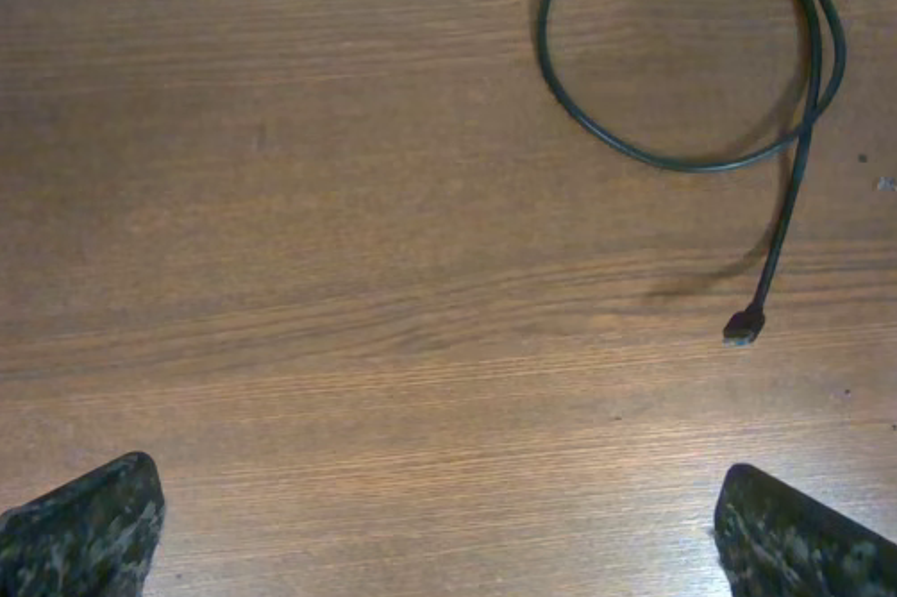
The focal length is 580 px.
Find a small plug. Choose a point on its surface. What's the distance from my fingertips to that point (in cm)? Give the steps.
Where the fingertips would meet: at (445, 490), depth ≈ 9.5 cm
Small plug: at (746, 322), depth ≈ 33.4 cm
Ahead = object depth - fingertip depth = 33.4 - 9.5 = 23.9 cm
Right of the fingertips ≈ 17.1 cm
Down from the fingertips ≈ -1.2 cm
Straight-line distance = √(ahead² + right² + down²) = √(23.9² + 17.1² + (-1.2)²) = 29.4 cm
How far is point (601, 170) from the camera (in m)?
0.347
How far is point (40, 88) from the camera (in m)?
0.351
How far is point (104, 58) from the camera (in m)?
0.354
